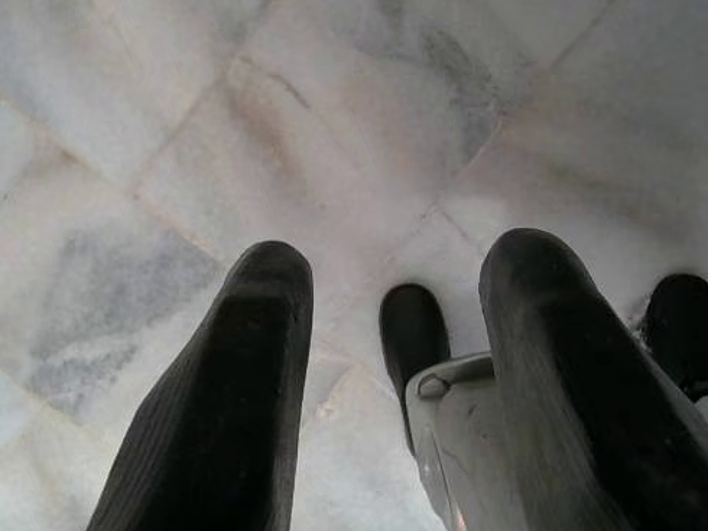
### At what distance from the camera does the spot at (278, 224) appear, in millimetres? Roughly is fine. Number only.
664

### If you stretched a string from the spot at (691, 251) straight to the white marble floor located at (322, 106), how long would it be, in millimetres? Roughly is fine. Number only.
435

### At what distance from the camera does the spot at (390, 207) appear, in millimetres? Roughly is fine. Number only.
657

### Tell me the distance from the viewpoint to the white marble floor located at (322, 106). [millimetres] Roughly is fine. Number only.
655

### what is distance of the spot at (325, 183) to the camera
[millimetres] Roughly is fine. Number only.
659

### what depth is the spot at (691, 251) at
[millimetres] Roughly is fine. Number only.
645

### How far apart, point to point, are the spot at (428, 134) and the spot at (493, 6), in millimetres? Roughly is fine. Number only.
159

